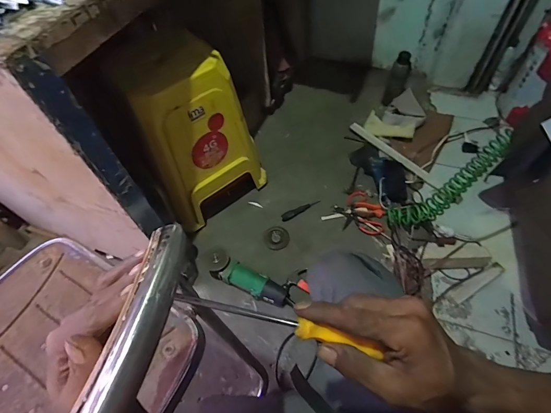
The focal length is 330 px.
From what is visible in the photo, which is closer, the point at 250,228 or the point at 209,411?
the point at 209,411

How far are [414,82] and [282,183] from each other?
0.79 meters

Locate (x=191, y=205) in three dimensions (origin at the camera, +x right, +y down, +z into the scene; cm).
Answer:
(-25.8, -0.4, 100.4)

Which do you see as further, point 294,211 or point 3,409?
point 294,211

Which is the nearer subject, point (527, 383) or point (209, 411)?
point (527, 383)

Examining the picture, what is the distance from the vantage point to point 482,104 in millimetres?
1366

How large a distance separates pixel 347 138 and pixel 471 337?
786 mm

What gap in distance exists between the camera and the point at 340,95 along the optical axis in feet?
4.62

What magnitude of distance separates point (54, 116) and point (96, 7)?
0.18 m

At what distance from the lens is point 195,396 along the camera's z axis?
79.9 centimetres

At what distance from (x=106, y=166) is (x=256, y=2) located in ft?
2.46

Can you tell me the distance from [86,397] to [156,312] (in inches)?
1.95

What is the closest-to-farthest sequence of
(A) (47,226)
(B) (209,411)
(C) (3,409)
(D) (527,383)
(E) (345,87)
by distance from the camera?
(D) (527,383) → (C) (3,409) → (B) (209,411) → (A) (47,226) → (E) (345,87)

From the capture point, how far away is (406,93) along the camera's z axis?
52.55 inches

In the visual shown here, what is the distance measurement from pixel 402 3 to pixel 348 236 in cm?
98.7

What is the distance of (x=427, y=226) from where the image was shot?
106.4 centimetres

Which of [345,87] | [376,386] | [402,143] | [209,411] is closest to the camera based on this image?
[376,386]

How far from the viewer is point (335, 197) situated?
113.0 centimetres

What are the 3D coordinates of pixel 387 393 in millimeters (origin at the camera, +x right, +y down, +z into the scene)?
(85, 142, 246)

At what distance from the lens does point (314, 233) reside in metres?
1.05

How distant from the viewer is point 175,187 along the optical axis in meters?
0.94

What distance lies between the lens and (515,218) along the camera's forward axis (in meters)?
1.02

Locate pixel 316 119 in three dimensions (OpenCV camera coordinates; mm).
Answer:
(169, -353, 1326)
